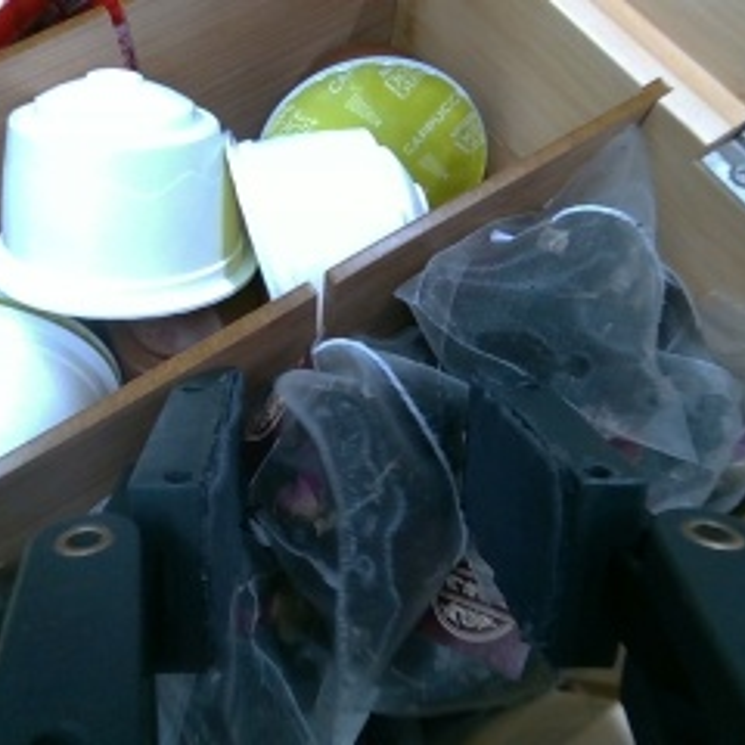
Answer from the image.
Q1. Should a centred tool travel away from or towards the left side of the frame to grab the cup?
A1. Towards.

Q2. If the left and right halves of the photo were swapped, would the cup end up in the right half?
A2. Yes.

